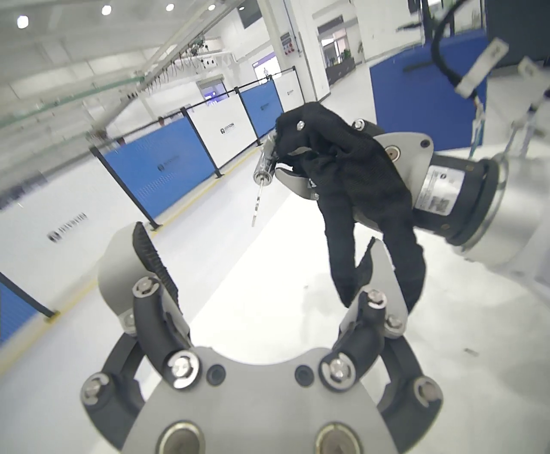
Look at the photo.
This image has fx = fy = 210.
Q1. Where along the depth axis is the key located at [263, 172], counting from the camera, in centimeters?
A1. 18.4 centimeters.

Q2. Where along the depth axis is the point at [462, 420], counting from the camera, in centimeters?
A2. 15.3 centimeters.

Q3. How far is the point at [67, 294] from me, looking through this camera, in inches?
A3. 83.4 inches.

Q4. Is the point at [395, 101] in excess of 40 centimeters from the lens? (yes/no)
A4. Yes.

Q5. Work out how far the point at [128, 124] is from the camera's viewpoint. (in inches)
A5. 191.1 inches.

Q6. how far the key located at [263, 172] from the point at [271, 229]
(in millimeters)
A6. 347 millimeters.

